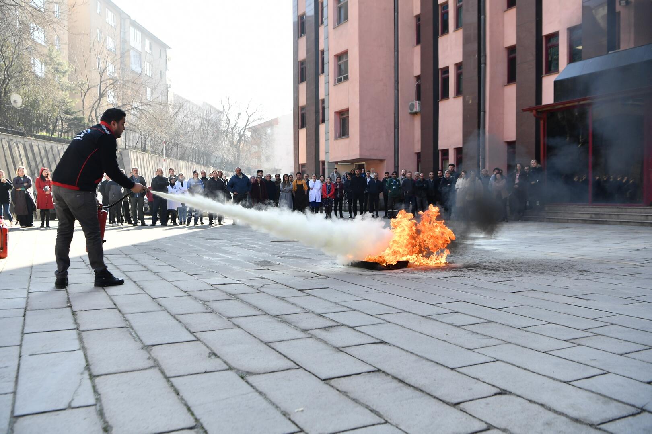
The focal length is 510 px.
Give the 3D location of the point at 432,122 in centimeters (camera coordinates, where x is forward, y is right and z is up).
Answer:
(2392, 504, 446)

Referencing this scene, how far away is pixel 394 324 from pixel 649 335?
1.93 meters

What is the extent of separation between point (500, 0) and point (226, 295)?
19.7 metres

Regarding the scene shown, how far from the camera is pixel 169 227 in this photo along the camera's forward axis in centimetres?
1728

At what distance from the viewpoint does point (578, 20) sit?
57.6ft

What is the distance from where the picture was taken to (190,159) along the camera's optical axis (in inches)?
2062

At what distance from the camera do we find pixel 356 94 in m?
26.0

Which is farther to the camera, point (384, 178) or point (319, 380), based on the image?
point (384, 178)

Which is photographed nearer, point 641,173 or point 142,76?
point 641,173

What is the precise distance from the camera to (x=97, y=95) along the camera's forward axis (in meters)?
38.7

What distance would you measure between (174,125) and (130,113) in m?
8.03

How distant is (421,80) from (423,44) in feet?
5.57

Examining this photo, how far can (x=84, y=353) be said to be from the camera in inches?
134

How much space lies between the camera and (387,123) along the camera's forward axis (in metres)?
26.2

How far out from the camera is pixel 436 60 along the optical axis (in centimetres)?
2383

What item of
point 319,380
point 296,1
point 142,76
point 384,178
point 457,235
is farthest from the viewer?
point 142,76

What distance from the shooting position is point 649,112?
1496 centimetres

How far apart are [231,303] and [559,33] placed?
58.0 ft

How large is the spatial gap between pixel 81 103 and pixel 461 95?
115 feet

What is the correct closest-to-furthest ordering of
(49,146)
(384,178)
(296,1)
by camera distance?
(384,178)
(49,146)
(296,1)

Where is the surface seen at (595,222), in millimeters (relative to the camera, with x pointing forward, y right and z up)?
(15312, 8142, -164)

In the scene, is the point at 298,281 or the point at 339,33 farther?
the point at 339,33

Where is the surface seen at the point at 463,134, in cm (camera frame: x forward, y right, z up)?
(2144, 583, 349)
